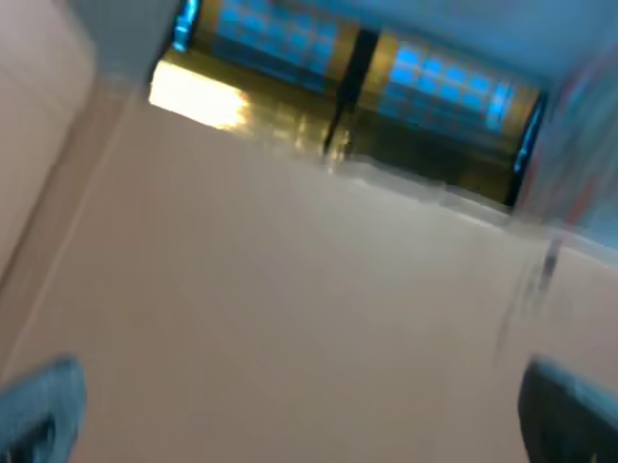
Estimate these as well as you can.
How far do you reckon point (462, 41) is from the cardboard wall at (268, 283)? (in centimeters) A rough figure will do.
212 cm
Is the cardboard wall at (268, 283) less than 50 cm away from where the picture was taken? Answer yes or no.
no
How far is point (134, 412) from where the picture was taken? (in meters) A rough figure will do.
0.76 m
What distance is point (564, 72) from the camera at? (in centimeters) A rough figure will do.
223 cm
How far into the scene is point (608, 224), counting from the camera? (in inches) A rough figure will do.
66 in
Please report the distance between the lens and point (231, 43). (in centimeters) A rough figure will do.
264 cm
